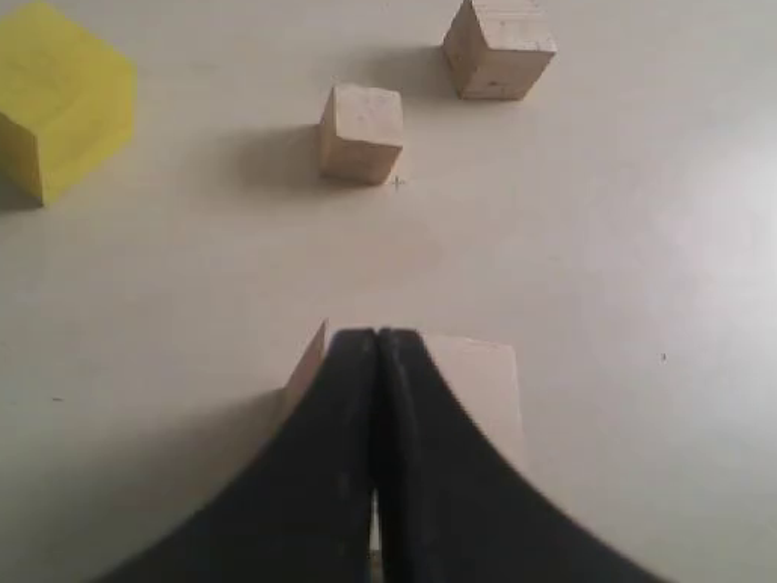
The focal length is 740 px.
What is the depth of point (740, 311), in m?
0.46
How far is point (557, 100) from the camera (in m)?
0.52
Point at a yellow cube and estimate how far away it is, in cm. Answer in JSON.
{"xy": [35, 92], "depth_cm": 32.7}
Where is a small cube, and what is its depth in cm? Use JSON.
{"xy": [497, 46], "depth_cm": 45.3}
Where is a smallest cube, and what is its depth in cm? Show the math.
Position in the image: (359, 129)
Edges: (352, 179), (371, 88)
Apparent size = √((371 - 352)² + (179 - 88)²) = 93 px
Real size ≈ 5.3 cm
Distance = focal length × real size / apparent size = 740 × 5.3 / 93 = 42.2 cm
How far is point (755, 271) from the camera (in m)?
0.48
